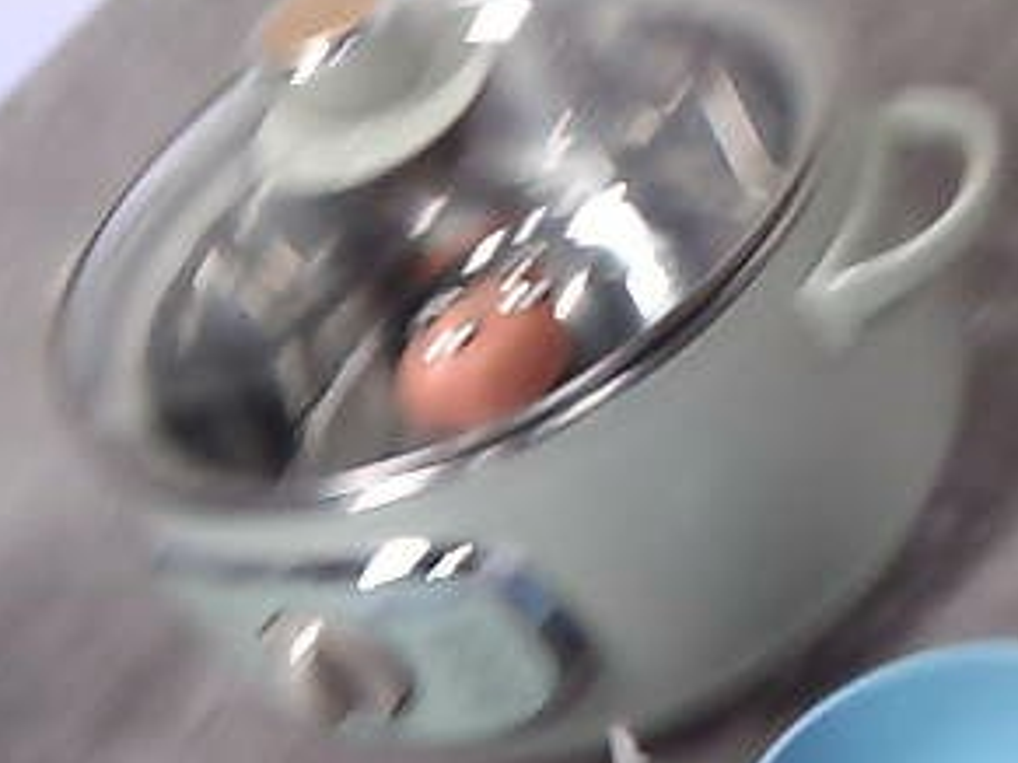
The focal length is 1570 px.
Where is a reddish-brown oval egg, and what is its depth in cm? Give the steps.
Pixel: (484, 358)
Edges: (414, 421), (548, 303)
Size in pixels = √((548 − 414)² + (421 − 303)²) = 179 px
Real size ≈ 5.5 cm
Distance from the camera = focal length × real size / size in pixels = 1570 × 5.5 / 179 = 48.2 cm
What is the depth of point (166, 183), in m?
0.501
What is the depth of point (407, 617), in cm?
38.2
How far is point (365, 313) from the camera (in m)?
0.540
